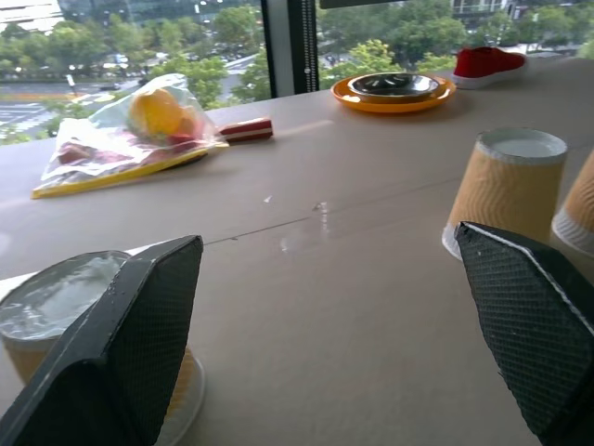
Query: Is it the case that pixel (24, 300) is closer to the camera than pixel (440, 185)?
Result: Yes.
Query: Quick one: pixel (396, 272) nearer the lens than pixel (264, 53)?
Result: Yes.
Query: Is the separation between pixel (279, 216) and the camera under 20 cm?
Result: No.
